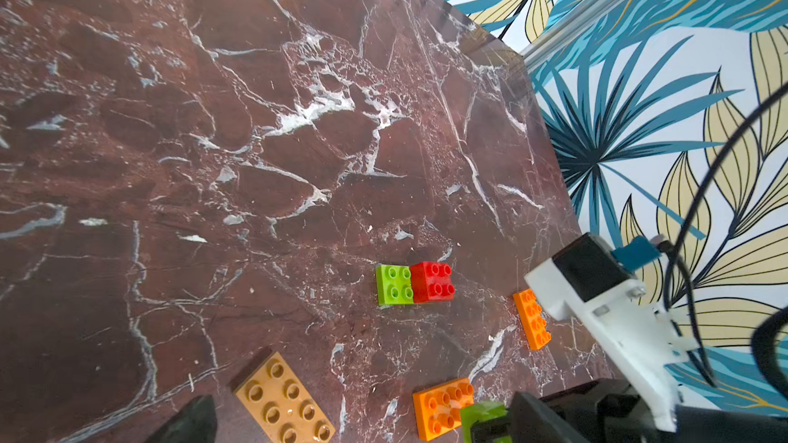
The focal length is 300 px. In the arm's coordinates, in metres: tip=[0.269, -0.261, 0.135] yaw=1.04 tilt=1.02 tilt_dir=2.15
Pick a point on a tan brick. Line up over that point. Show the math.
Tan brick: pixel (287, 413)
Where the gripper would land: (248, 390)
Gap right in the image ≈ 0.025 m
Gap up in the image ≈ -0.012 m
Image right, in the arm's axes = (cos(yaw), sin(yaw)) = (cos(1.04), sin(1.04)) = (0.506, 0.862)
Image up, in the arm's axes = (-sin(yaw), cos(yaw)) = (-0.862, 0.506)
Move = gap right · image right + gap up · image up = 0.025 · (0.506, 0.862) + (-0.012) · (-0.862, 0.506) = (0.023, 0.015) m
Goal = tip + move = (0.269, -0.261) + (0.023, 0.015) = (0.292, -0.246) m
Distance to move = √(0.023² + 0.015²) = 0.027 m
Lined up already (within 0.02 m)? 0.027 ≥ 0.02, so no
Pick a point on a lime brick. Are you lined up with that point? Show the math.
Lime brick: pixel (470, 418)
Where the gripper would land: (248, 390)
Gap right in the image ≈ 0.150 m
Gap up in the image ≈ -0.020 m
Image right, in the arm's axes = (cos(yaw), sin(yaw)) = (cos(1.04), sin(1.04)) = (0.506, 0.862)
Image up, in the arm's axes = (-sin(yaw), cos(yaw)) = (-0.862, 0.506)
Move = gap right · image right + gap up · image up = 0.150 · (0.506, 0.862) + (-0.020) · (-0.862, 0.506) = (0.093, 0.119) m
Goal = tip + move = (0.269, -0.261) + (0.093, 0.119) = (0.362, -0.142) m
Distance to move = √(0.093² + 0.119²) = 0.151 m
Lined up (within 0.02 m)? 0.151 ≥ 0.02, so no
